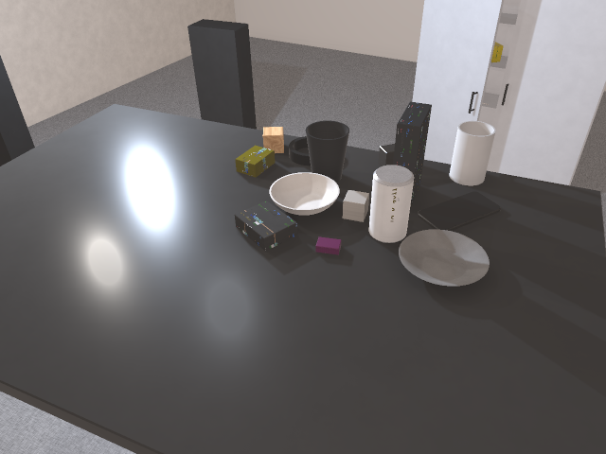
How much distance separates the camera from the cup located at 328,149? A rough figure will do.
Roughly 96 cm.

Pick the nearer of the box located at 255,161 and the block located at 329,246.
The block.

Which would the camera see as farther away: the bowl located at 304,193 or point 239,119?
Point 239,119.

How far from the camera would you say point 559,139 is? A rough figure will do.
Roughly 242 cm.

Estimate depth: point 385,231. A rough figure will do.
Roughly 84 cm.

Looking at this photo, what's the depth of point 247,376? A rough figure will do.
Roughly 64 cm.

In this picture, how far from the camera is point 310,174? A rough figure will do.
Roughly 99 cm.

From the viewpoint of this shot, is point 411,146 under 140 cm away?
Yes.

